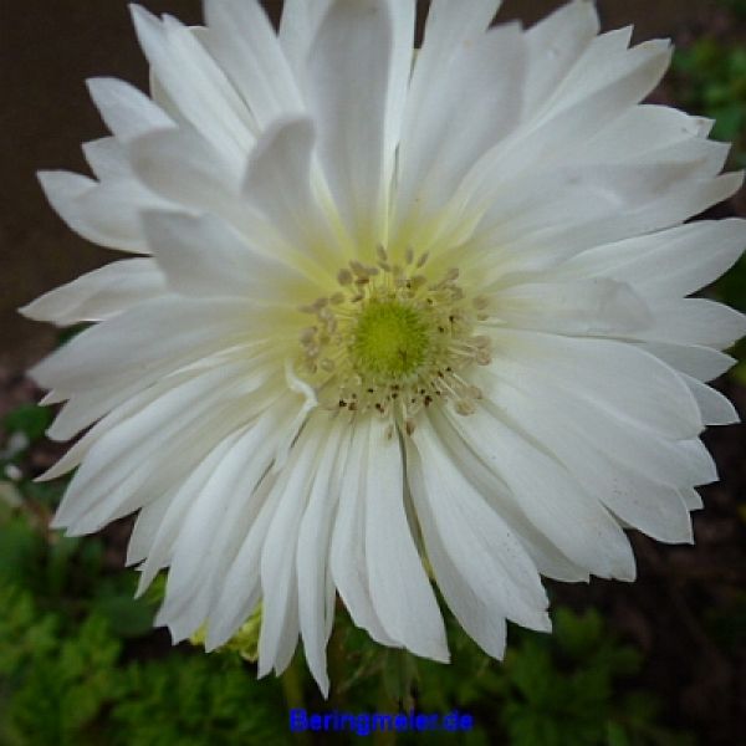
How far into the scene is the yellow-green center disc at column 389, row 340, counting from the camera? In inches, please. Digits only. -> 5.6
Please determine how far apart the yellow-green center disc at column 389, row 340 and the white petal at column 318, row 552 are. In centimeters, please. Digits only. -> 2.6
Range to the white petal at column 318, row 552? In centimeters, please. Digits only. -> 13.2
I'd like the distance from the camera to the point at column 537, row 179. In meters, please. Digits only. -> 0.120
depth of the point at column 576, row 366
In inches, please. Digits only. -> 5.1
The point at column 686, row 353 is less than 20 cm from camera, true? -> yes
